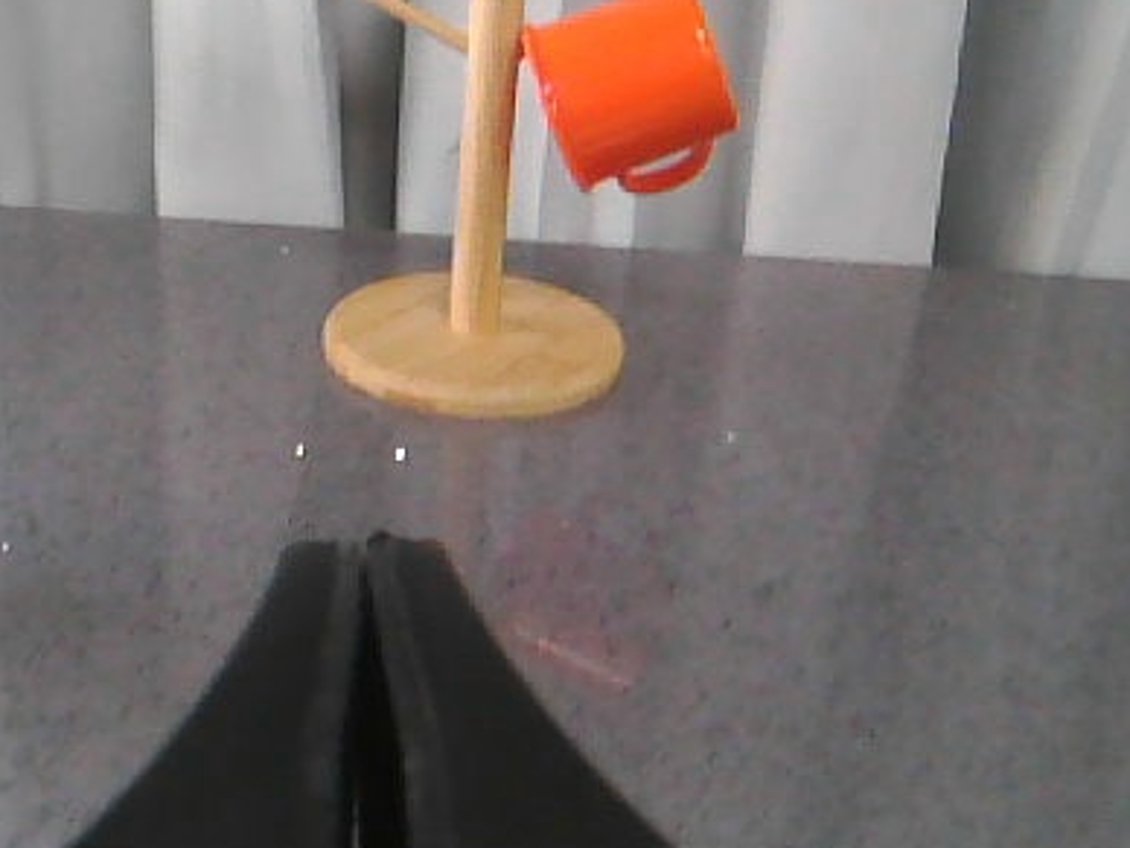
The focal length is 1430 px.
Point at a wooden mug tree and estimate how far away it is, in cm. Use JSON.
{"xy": [487, 345], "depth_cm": 61.1}
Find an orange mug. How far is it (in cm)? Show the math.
Pixel: (630, 71)
Edges: (549, 124), (720, 67)
Span in the image = √((720 − 549)² + (124 − 67)²) = 180 px
Real span ≈ 6.8 cm
Depth = focal length × real span ÷ span in the image = 1430 × 6.8 ÷ 180 = 54.0 cm
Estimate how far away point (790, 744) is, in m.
0.400
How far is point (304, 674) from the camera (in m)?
0.090
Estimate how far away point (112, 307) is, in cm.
66.1
